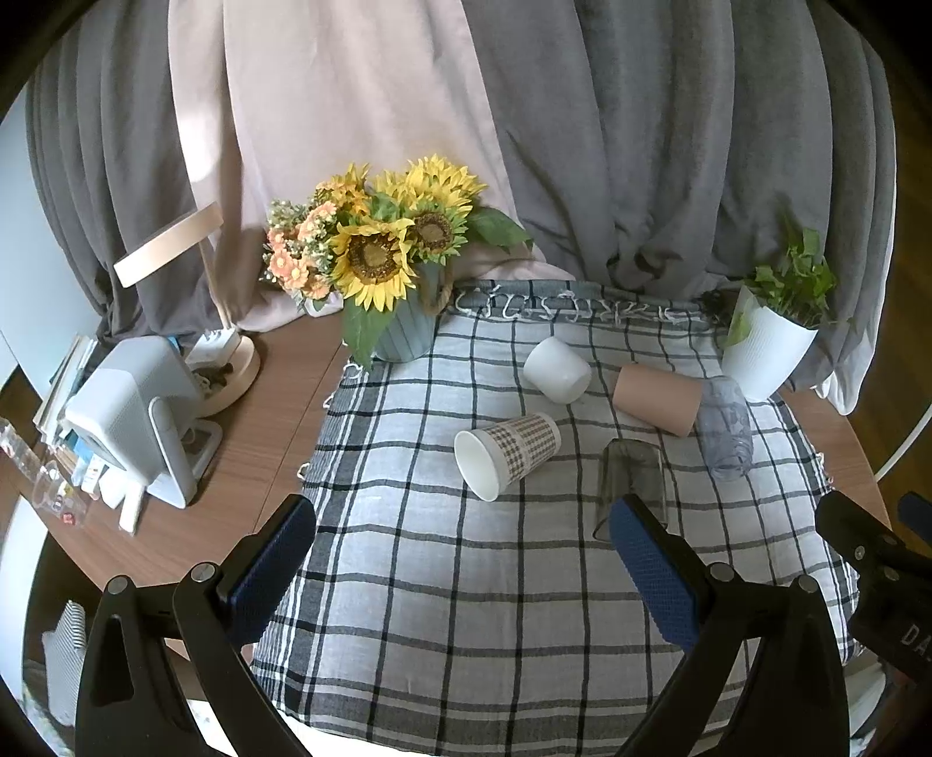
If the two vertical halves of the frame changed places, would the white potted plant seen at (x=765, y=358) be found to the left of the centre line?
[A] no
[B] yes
B
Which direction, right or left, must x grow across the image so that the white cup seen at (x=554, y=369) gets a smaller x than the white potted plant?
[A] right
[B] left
A
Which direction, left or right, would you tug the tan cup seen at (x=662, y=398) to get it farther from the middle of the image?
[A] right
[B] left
A
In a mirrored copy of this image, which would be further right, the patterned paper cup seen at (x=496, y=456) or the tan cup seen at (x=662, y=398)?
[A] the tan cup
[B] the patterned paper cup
B
